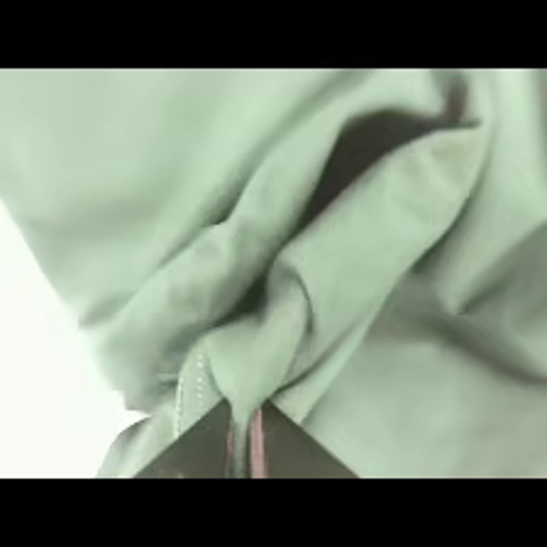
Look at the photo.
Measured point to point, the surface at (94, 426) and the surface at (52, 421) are 2.6 cm apart.
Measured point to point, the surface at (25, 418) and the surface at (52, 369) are 3.6 cm apart.
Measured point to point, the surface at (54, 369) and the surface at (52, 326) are 2.5 cm apart.
